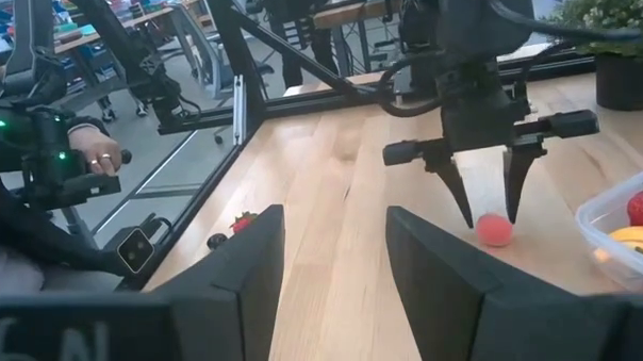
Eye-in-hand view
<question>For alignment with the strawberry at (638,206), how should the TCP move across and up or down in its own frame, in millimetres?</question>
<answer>right by 265 millimetres; down by 72 millimetres</answer>
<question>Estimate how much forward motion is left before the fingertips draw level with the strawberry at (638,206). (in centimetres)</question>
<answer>16 centimetres</answer>
